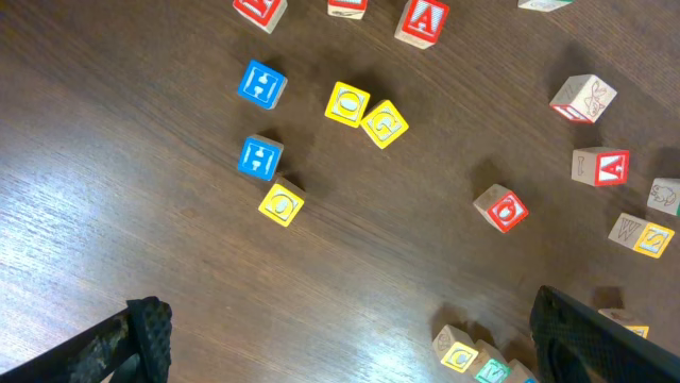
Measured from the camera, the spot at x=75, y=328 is fourteen inches away.
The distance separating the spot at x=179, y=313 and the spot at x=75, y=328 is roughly four inches.
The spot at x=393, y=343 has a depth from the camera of fifteen inches.
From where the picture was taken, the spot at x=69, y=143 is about twelve inches away.
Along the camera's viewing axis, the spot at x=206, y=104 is twelve inches out.
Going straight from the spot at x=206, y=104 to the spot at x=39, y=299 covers eleven inches.
